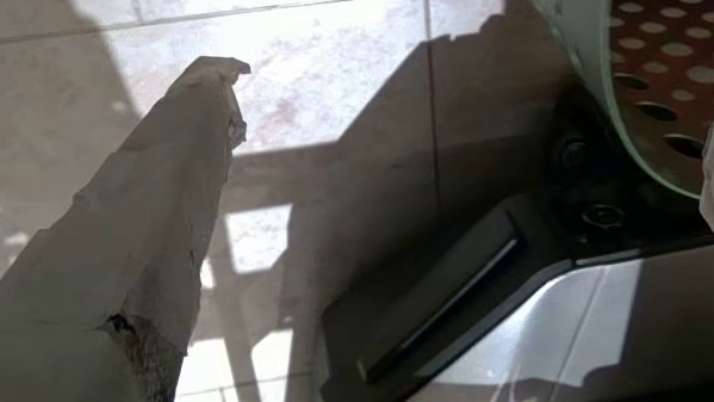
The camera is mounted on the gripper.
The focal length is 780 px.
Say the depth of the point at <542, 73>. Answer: about 61.0 cm
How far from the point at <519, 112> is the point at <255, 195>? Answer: about 22.2 cm
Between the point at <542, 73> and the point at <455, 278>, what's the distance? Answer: about 25.8 cm
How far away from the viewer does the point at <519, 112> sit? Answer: about 62.4 cm
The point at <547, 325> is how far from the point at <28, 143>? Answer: about 40.0 cm
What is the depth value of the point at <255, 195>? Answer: about 63.0 cm
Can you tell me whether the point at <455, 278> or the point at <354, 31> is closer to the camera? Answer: the point at <455, 278>
